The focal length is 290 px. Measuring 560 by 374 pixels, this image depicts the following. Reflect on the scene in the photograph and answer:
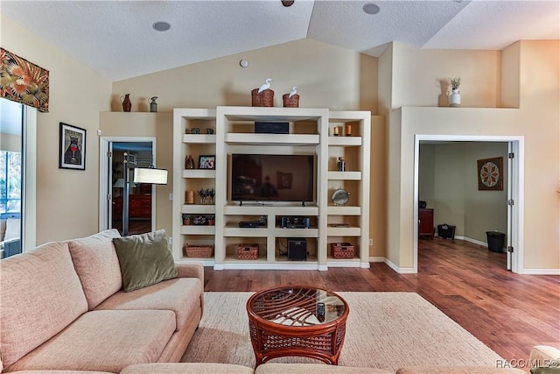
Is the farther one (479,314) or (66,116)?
(66,116)

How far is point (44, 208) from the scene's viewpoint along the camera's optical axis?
11.5 ft

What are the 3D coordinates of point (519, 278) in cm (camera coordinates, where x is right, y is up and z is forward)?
(334, -128, 398)

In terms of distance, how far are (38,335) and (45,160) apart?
115 inches

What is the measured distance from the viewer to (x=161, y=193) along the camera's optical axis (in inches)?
190

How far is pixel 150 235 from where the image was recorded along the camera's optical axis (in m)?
2.51

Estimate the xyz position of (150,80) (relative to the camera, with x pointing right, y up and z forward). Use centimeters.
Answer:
(-225, 185, 494)

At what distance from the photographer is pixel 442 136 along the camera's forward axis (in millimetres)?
4230

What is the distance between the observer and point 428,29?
411cm

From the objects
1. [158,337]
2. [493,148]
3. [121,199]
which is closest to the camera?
[158,337]

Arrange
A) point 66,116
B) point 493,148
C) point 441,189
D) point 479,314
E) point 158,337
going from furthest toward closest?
1. point 441,189
2. point 493,148
3. point 66,116
4. point 479,314
5. point 158,337

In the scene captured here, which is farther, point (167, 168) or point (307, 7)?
point (167, 168)

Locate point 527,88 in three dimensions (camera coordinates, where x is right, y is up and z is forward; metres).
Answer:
(3.66, 1.46, 4.23)

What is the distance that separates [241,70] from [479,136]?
3902 millimetres

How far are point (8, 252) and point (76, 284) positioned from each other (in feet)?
7.42

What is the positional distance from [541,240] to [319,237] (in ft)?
10.7

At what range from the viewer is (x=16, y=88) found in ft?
9.79

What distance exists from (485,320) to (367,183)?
2.30 meters

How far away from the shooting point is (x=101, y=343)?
144 centimetres

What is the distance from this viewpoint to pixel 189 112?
447cm

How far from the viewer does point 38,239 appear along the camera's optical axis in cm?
342

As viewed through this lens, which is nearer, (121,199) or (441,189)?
(441,189)

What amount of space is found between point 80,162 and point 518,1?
6.11 metres
